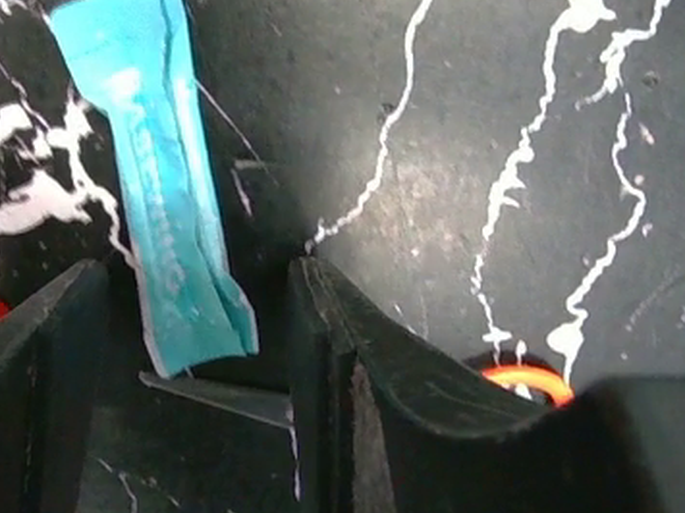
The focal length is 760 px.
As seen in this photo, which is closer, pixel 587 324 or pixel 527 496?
pixel 527 496

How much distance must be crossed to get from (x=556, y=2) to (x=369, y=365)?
87mm

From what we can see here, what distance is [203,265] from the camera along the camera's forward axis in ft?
0.480

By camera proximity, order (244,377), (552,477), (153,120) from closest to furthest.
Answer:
1. (552,477)
2. (153,120)
3. (244,377)

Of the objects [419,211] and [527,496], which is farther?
[419,211]

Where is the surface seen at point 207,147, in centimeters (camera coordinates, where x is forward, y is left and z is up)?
(14.2, 2.6, 2.1)

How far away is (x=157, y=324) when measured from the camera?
14.9cm

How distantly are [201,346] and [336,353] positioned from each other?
2.51 inches

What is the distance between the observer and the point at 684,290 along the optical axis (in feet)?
0.556

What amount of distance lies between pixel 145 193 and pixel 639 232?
10.0 centimetres

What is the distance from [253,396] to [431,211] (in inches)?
2.12

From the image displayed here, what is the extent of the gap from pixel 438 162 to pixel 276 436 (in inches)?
2.69

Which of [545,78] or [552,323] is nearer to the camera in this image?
[545,78]

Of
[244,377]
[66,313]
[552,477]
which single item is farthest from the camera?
[244,377]

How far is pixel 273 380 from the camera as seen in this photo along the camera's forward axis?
16.3cm

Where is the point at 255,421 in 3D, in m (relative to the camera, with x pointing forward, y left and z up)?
(0.166, 0.019, -0.035)

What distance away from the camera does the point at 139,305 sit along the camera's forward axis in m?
0.152

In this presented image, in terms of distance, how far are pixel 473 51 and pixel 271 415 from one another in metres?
0.086

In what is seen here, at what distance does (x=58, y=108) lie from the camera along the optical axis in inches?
5.30

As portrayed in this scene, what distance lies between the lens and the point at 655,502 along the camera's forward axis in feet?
0.112

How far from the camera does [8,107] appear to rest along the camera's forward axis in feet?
0.436

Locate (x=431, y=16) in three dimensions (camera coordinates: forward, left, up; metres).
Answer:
(0.140, -0.016, 0.044)

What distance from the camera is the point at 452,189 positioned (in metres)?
0.153
